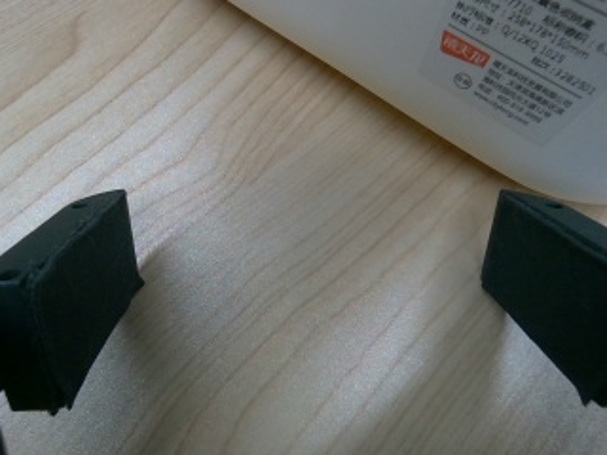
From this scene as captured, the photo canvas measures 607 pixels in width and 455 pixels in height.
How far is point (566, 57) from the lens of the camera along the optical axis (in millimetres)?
69

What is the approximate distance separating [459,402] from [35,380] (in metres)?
0.082

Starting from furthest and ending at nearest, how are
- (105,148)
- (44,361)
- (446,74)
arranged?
(105,148)
(446,74)
(44,361)

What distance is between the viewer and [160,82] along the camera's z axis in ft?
0.388

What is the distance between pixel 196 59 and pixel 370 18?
59 mm

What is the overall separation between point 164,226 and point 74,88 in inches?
2.10

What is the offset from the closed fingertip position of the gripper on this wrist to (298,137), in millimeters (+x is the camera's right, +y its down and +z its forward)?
(-6, -31, 1)

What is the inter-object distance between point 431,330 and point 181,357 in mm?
57

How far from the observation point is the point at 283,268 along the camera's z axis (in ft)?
0.327

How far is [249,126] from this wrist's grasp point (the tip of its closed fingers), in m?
0.040

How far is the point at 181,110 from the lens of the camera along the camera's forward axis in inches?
4.53

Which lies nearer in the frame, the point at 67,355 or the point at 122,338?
the point at 67,355

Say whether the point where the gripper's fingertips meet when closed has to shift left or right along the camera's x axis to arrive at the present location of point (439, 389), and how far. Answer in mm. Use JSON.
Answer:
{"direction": "right", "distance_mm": 25}

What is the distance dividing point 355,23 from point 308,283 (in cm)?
6.0

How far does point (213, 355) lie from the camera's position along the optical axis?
0.091 metres

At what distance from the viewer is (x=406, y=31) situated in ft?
0.276

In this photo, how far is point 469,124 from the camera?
0.306 ft

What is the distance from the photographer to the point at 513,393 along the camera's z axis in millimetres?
92

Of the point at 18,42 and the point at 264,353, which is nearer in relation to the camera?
the point at 264,353

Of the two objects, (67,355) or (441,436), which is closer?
(67,355)

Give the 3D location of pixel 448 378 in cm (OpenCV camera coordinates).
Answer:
(3.2, 3.3, 9.2)

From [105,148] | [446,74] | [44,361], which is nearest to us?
[44,361]

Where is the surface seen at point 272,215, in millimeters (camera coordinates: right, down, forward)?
(-8, -3, 105)

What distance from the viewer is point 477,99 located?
3.39 inches

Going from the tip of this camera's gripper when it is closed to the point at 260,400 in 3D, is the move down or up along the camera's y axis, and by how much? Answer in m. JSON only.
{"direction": "down", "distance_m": 0.031}

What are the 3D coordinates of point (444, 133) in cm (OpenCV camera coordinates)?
(3.5, -2.4, 10.5)

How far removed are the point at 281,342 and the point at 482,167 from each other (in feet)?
0.235
